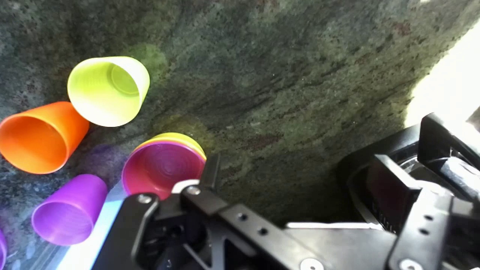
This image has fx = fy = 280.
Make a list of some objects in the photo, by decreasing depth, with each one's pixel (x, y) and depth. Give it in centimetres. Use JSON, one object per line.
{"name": "purple cup", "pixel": [3, 249], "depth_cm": 45.1}
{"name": "purple cup", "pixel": [68, 216], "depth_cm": 38.7}
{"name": "yellow cup", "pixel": [183, 139], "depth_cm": 38.0}
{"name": "lime green cup", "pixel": [111, 91], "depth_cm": 36.8}
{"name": "orange cup", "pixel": [41, 140], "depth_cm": 36.5}

